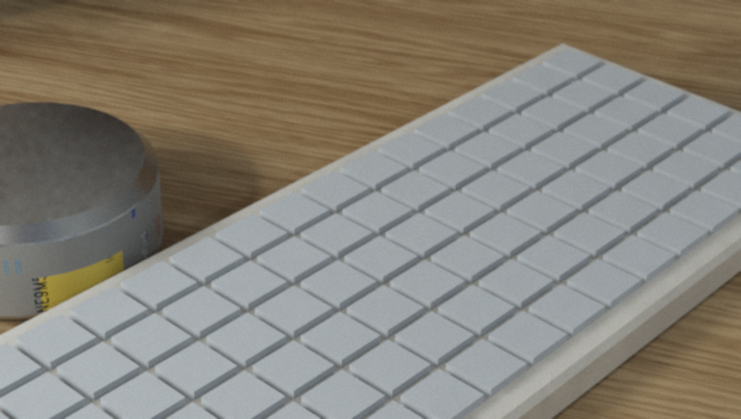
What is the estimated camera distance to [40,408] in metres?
0.389

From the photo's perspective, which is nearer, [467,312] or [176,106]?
[467,312]

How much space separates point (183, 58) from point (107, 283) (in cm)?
18.0

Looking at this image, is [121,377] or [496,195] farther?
[496,195]

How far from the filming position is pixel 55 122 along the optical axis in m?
0.483

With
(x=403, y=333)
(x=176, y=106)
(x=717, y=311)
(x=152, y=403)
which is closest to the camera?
(x=152, y=403)

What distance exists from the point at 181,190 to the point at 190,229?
2.5cm

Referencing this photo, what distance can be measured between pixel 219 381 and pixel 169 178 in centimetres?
13.6

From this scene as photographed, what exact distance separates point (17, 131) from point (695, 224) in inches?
8.76

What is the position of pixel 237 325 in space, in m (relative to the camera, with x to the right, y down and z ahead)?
(-0.038, 0.033, 0.422)

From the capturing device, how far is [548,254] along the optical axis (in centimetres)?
45.6

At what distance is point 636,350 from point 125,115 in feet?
0.740

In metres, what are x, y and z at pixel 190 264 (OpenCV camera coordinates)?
(-0.055, 0.017, 0.447)

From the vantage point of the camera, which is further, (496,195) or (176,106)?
(176,106)

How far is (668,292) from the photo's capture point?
446 millimetres

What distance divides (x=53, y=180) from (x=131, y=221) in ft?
0.091

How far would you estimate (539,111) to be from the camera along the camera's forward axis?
0.535 meters

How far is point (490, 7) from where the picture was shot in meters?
0.652

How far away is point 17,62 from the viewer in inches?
23.49

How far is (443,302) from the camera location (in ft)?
1.439

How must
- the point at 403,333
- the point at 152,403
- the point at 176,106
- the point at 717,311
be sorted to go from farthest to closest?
the point at 176,106
the point at 717,311
the point at 403,333
the point at 152,403

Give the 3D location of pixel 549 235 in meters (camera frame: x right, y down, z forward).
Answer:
(0.057, 0.008, 0.471)

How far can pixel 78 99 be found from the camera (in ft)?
1.872
